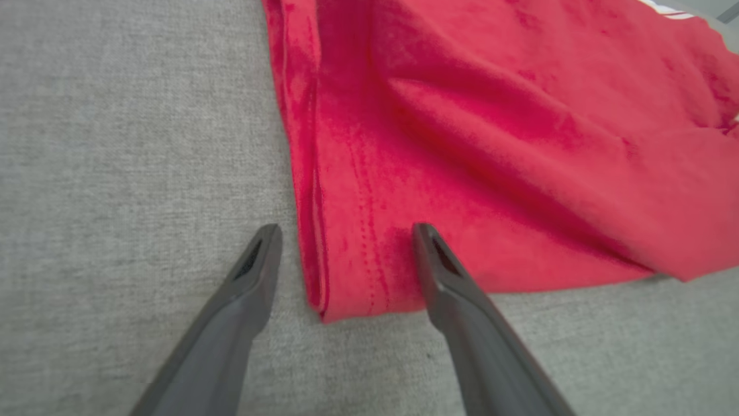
What is the direct line distance between the spot at pixel x=492, y=177 and the spot at pixel x=672, y=362?
1: 2.7 inches
2: 4.9 inches

2

What distance is the spot at pixel x=672, y=362 from the camera at?
1: 5.9 inches
2: 1.3 inches
3: 2.2 inches
4: 3.6 inches

1

Find the depth of the spot at pixel x=105, y=25.
1: 3.0 inches
2: 4.2 inches

2

Checking: how far is the spot at pixel x=128, y=95 from my camera right now?
1: 4.0 inches
2: 8.0 inches
3: 16.0 inches

1

If you measured straight from the spot at pixel x=95, y=210 to the spot at pixel x=105, y=25 with a ruler, what would you get?
1: 5.9 inches
2: 1.3 inches
3: 2.8 inches

3

Please compute the straight-line distance between the spot at pixel x=437, y=194 and the spot at pixel x=128, y=95.
1: 44.5 inches
2: 9.4 inches
3: 20.5 inches
4: 4.3 inches

4

Which is farther from the spot the photo was taken from, the spot at pixel x=95, y=210 or the spot at pixel x=492, y=177?
1: the spot at pixel x=95, y=210
2: the spot at pixel x=492, y=177

2

Please verify whether the lens is less than 9 inches from the spot at pixel x=352, y=224.
1: Yes
2: No

1

